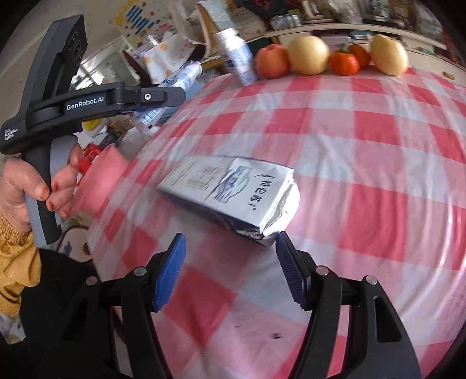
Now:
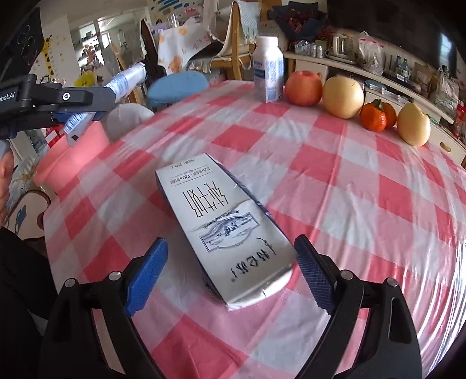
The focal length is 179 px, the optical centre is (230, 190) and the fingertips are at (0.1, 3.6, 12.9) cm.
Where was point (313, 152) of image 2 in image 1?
[286, 113]
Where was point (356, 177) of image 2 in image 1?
[327, 120]
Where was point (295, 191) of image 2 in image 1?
[268, 148]
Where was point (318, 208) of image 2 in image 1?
[290, 156]
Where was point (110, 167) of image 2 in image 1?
[132, 180]
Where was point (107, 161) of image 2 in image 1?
[129, 177]
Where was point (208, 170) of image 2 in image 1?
[196, 162]
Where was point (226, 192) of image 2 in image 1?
[217, 165]
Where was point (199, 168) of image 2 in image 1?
[188, 165]
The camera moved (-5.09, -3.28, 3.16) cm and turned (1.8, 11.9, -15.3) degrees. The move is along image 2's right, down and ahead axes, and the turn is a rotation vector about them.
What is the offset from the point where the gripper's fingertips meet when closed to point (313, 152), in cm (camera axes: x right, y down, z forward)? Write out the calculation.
Same point in image 1: (286, 113)
Lens distortion: large, but it mostly cancels out here
Corrected for the turn = (286, 113) rotated by (-1.8, -11.9, 15.3) degrees = (263, 135)
Shift in x = 263 - 313 = -50 px
Pixels from centre = 263 - 230 = 33 px
Depth = (focal length × move right - pixels from centre × move ahead) / shift = (179 × (-5.09) - 33 × 3.16) / (-50) = (-911.11 - 104.28) / (-50) = -1015.39 / (-50) = 20.3 cm
Right of the camera ≈ 10.4 cm
Down from the camera ≈ -4.7 cm
From the fingertips = (right, down, depth) - fingertips = (10.4, -4.7, 20.3) - (0.1, 3.6, 12.9) = (10.3, -8.3, 7.4) cm
Between the fingers? no
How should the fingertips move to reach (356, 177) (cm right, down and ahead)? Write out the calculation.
Same point in image 1: (327, 120)
Lens distortion: too large to triangulate
Depth ≈ 16.7 cm
Right of the camera ≈ 14.4 cm
Down from the camera ≈ -1.5 cm
From the fingertips = (right, down, depth) - fingertips = (14.4, -1.5, 16.7) - (0.1, 3.6, 12.9) = (14.3, -5.1, 3.8) cm
Between the fingers? no
